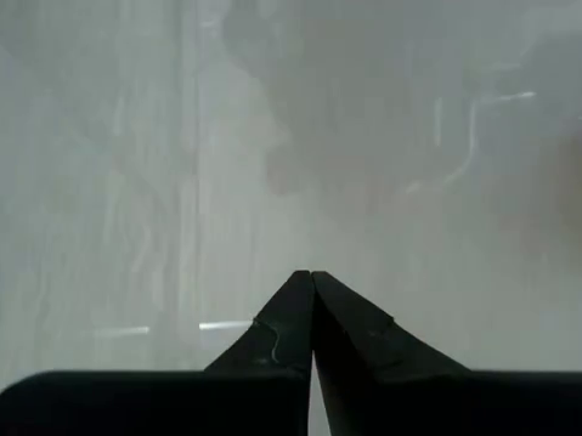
> Camera-to-point (175, 366) range?
roughly 0.186 m
> For my depth test, please say which of point (389, 170) and point (281, 350) is the farther object.
point (389, 170)
> What is the distance between the camera and point (67, 304)?
roughly 0.200 m
> Could you work out the distance between point (67, 304) and point (281, 350)?
roughly 0.181 m
> Can you estimate how far point (243, 66) is from point (106, 47)?
roughly 0.100 m
> i need the depth for point (436, 303)
roughly 0.191 m
